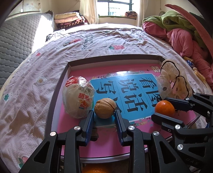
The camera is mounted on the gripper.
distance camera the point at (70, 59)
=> About 26.7 cm.
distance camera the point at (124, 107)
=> About 13.7 cm.
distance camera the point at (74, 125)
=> About 12.0 cm.
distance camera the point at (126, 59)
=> About 22.1 cm.
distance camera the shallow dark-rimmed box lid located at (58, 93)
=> About 14.5 cm.
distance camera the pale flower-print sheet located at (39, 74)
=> About 20.9 cm.
